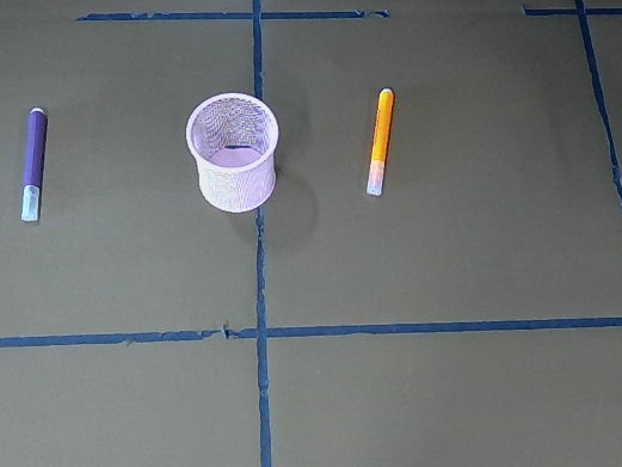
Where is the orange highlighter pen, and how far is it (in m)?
(385, 104), 0.945 m
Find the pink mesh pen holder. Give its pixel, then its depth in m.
(232, 136), 0.911 m
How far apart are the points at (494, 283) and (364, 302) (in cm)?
14.2
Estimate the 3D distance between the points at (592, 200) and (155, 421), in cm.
52.5
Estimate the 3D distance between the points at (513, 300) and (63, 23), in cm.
61.0
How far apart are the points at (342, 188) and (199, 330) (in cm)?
21.9
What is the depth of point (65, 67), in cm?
95.6
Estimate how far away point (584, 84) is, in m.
0.98
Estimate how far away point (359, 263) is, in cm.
87.5
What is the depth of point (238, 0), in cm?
100.7
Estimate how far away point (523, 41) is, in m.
1.00
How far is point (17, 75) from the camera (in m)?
0.95
